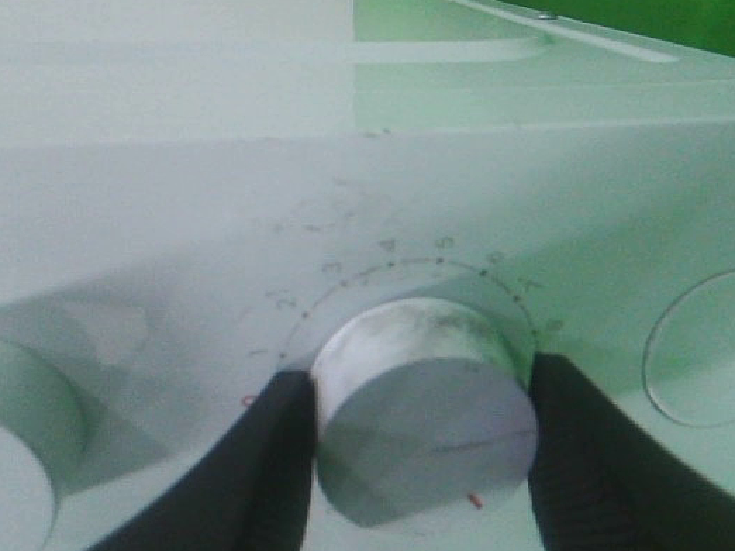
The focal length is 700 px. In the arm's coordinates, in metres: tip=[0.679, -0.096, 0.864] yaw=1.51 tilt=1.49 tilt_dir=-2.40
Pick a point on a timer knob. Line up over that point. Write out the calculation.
Timer knob: at (423, 409)
Spot straight below the gripper: (405, 419)
Offset right in the image ≈ 0.015 m
Offset up in the image ≈ -0.001 m
Image right, in the arm's axes = (cos(yaw), sin(yaw)) = (cos(1.51), sin(1.51)) = (0.061, 0.998)
Image up, in the arm's axes = (-sin(yaw), cos(yaw)) = (-0.998, 0.061)
Move = offset right × image right + offset up × image up = 0.015 × (0.061, 0.998) + (-0.001) × (-0.998, 0.061) = (0.002, 0.015) m
Target = tip + move = (0.679, -0.096) + (0.002, 0.015) = (0.681, -0.081) m
Length of the move = √(0.002² + 0.015²) = 0.015 m
Lined up already (within 0.02 m)? 0.015 < 0.02, so yes
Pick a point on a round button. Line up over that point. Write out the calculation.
Round button: at (727, 347)
Spot straight below the gripper: (405, 419)
Offset right in the image ≈ 0.001 m
Offset up in the image ≈ 0.014 m
Image right, in the arm's axes = (cos(yaw), sin(yaw)) = (cos(1.51), sin(1.51)) = (0.061, 0.998)
Image up, in the arm's axes = (-sin(yaw), cos(yaw)) = (-0.998, 0.061)
Move = offset right × image right + offset up × image up = 0.001 × (0.061, 0.998) + 0.014 × (-0.998, 0.061) = (-0.014, 0.002) m
Target = tip + move = (0.679, -0.096) + (-0.014, 0.002) = (0.665, -0.094) m
Length of the move = √((-0.014)² + 0.002²) = 0.014 m
Lined up already (within 0.02 m)? 0.014 < 0.02, so yes
